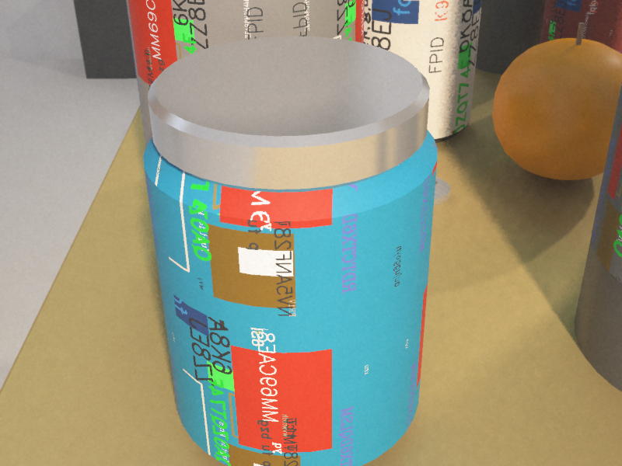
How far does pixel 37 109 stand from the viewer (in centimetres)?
284.1

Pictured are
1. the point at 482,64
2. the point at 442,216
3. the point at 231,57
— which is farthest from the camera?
the point at 482,64

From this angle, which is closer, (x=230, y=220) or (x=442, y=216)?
(x=230, y=220)

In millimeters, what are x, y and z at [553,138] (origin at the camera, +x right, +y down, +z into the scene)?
(112, -44, 376)

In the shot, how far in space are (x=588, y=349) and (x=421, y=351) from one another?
0.252ft

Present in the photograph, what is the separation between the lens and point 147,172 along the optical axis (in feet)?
0.712

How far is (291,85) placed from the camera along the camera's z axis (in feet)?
0.707

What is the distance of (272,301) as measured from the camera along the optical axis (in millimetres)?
208

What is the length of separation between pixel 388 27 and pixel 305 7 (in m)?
0.151

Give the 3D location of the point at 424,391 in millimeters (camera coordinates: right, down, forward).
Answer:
(39, 55, 282)

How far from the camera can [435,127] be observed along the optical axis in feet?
1.440

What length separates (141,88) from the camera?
30.3 cm

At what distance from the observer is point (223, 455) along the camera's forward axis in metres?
0.246

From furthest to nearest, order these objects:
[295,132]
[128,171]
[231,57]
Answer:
1. [128,171]
2. [231,57]
3. [295,132]

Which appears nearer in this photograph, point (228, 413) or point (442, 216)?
point (228, 413)

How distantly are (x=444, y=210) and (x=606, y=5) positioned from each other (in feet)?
0.500

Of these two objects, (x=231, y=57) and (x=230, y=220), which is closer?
(x=230, y=220)

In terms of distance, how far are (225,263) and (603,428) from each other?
0.144 meters

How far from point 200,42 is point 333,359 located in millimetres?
118

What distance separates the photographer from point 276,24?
26.7 cm

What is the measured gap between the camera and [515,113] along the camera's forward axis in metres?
0.385

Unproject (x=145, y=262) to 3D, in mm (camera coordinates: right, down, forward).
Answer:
(-72, 13, 353)

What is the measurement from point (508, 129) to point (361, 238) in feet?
0.698
